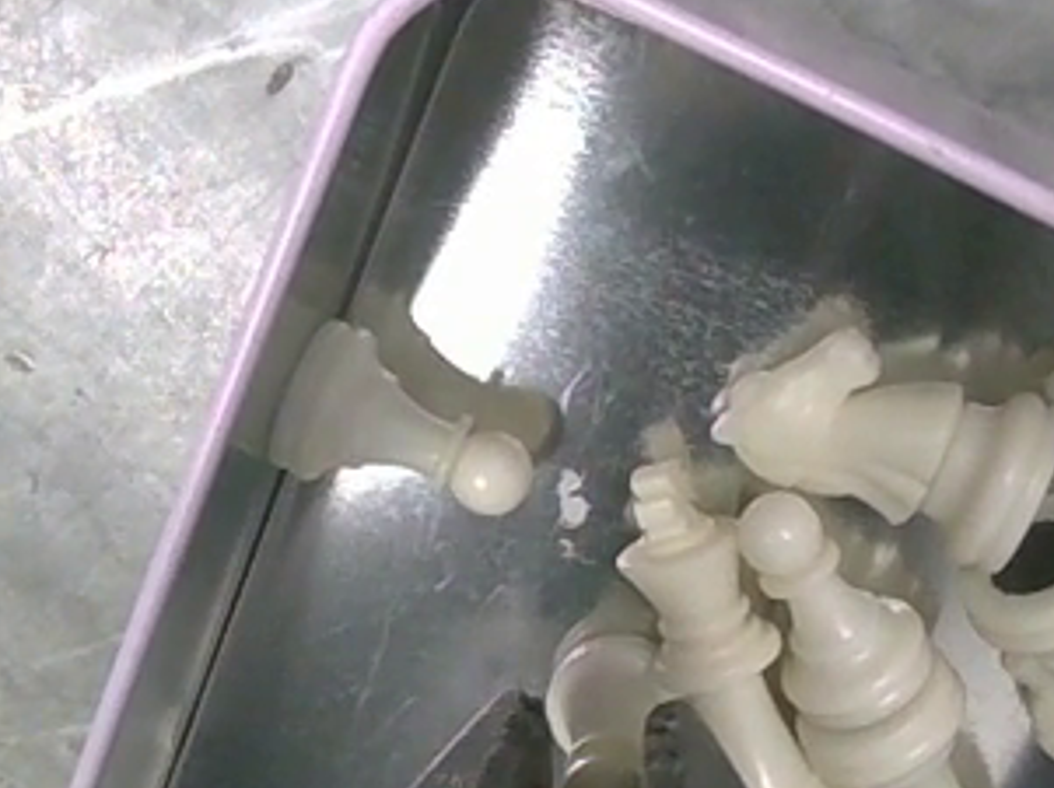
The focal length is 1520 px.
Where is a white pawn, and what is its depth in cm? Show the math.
Location: (880, 698)
Edge pixels: (799, 723), (951, 669)
Size in pixels = sqrt((951 - 799)^2 + (723 - 669)^2) = 161 px
Physical size: about 1.7 cm
Depth = focal length * physical size / size in pixels = 1520 * 1.7 / 161 = 16.0 cm
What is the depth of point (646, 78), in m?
0.14
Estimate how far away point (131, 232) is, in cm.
15.3
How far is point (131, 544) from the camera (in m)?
0.17
